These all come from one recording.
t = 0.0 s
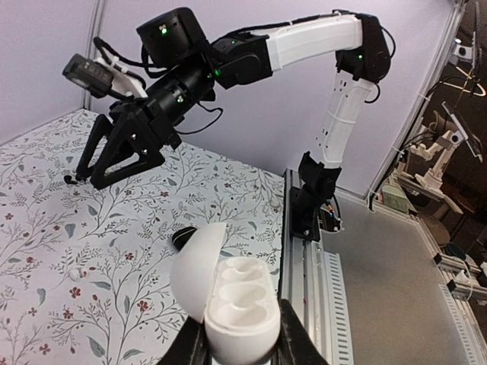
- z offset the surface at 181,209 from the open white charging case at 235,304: 42.3cm
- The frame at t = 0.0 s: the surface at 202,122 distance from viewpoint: 77.3cm
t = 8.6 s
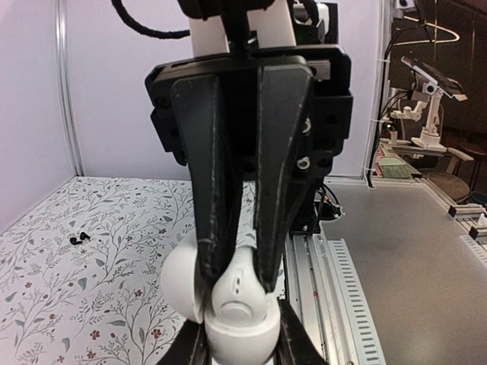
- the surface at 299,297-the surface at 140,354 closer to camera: the surface at 140,354
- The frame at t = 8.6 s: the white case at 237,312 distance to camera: 6.6cm
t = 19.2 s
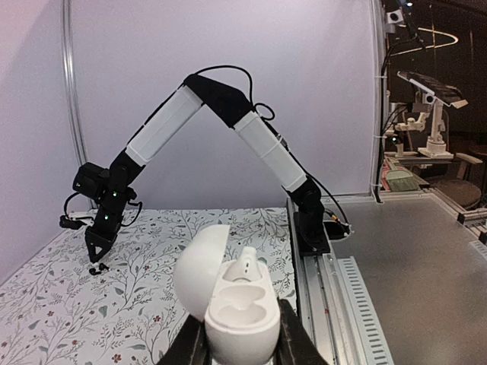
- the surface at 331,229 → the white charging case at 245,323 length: 60.8cm
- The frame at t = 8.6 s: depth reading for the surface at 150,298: 37.1cm
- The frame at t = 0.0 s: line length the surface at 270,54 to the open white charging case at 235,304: 31.5cm
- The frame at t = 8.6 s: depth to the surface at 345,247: 48.4cm
